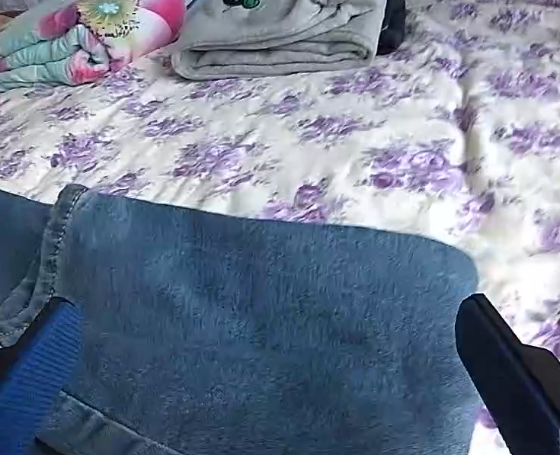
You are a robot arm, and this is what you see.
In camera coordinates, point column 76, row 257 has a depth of 20.4 cm.
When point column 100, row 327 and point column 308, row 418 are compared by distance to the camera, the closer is point column 308, row 418.
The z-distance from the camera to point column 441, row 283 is 16.5 cm.
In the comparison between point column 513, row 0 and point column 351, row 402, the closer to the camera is point column 351, row 402.
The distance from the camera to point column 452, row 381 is 13.5 cm.
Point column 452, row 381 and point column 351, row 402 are 3.2 cm apart.
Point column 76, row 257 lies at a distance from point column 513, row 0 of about 59.0 cm.
